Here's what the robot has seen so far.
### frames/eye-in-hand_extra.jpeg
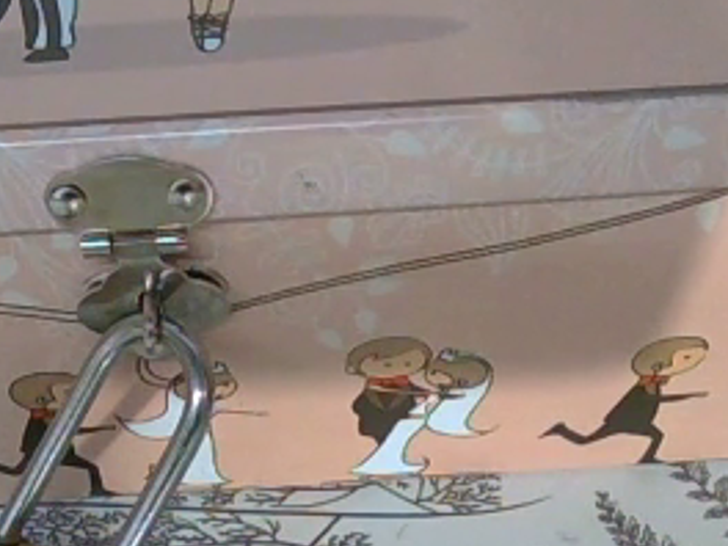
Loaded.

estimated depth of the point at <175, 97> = 14.9 centimeters
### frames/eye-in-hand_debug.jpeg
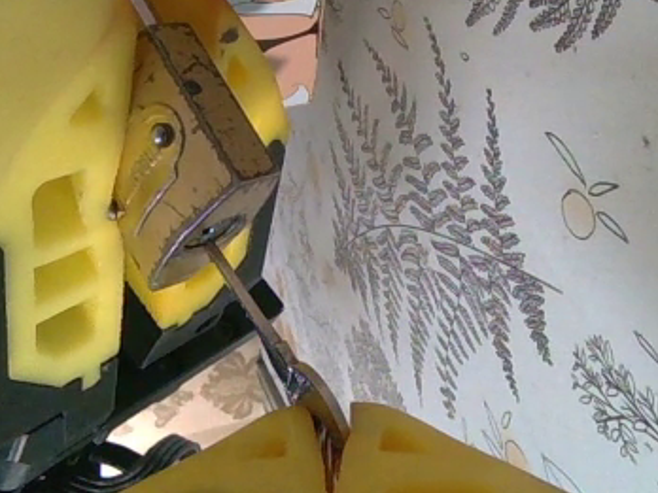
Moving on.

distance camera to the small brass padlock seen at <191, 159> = 9.2 centimeters
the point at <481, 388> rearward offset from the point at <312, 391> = 7.6 centimeters
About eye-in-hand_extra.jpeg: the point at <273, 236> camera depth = 15.6 centimeters
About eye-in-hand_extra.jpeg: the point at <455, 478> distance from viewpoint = 20.7 centimeters
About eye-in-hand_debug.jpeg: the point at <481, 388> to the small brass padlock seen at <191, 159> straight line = 10.0 centimeters
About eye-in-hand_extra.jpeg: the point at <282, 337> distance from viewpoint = 17.2 centimeters
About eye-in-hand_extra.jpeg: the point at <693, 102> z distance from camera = 14.9 centimeters
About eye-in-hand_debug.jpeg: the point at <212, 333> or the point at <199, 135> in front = the point at <199, 135>
